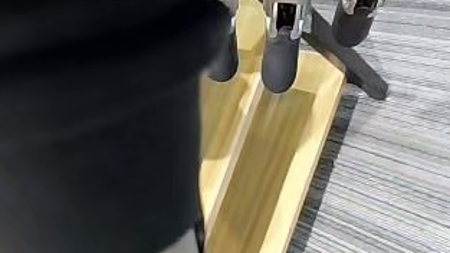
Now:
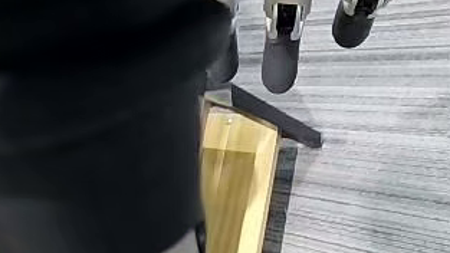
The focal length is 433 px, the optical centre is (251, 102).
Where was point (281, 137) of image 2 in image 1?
[346, 81]
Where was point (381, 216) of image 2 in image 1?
[440, 181]
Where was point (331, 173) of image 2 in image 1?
[391, 128]
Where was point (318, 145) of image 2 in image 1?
[382, 97]
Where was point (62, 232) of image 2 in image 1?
on the gripper
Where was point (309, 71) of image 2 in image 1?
[387, 15]
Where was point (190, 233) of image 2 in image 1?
on the gripper
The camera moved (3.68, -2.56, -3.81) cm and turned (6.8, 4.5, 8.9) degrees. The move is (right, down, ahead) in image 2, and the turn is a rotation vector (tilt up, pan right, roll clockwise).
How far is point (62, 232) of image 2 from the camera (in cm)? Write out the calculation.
In image 1: it moves with the camera, so can't triangulate
Depth by eye ≈ 5.3 cm
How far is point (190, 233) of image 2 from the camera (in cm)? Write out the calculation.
In image 1: it moves with the camera, so can't triangulate
Depth by eye ≈ 6.5 cm
